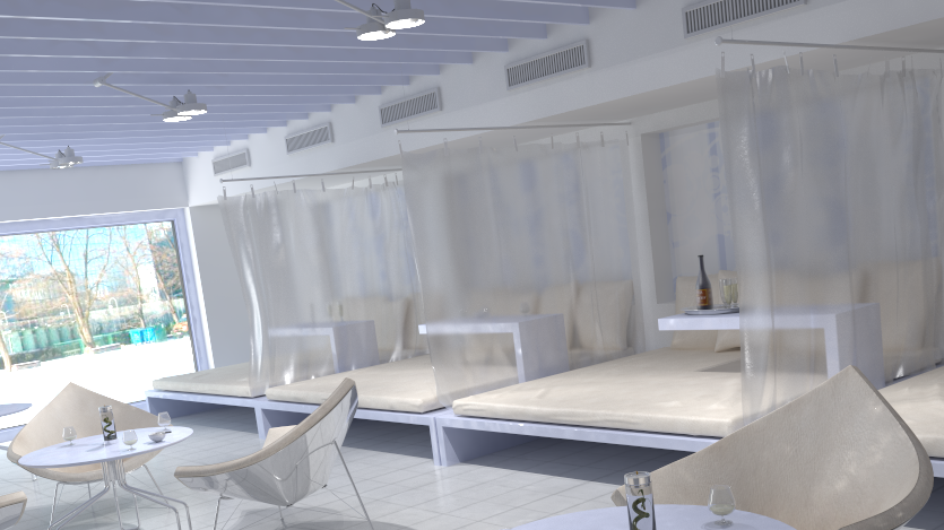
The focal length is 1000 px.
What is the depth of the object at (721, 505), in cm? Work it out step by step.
Edges: (723, 484), (723, 526)
Real size: about 10.4 cm
Size in the image = 526 - 484 = 42 px
Distance = focal length * real size / size in the image = 1000 * 10.4 / 42 = 247.6 cm
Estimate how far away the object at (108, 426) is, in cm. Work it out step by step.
Edges: (105, 404), (110, 442)
Real size: about 18.7 cm
Size in the image = sqrt((110 - 105)^2 + (442 - 404)^2) = 38 px
Distance = focal length * real size / size in the image = 1000 * 18.7 / 38 = 492.1 cm
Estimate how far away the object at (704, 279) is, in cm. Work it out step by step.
Edges: (702, 254), (702, 309)
Real size: about 30.5 cm
Size in the image = 309 - 254 = 55 px
Distance = focal length * real size / size in the image = 1000 * 30.5 / 55 = 554.5 cm
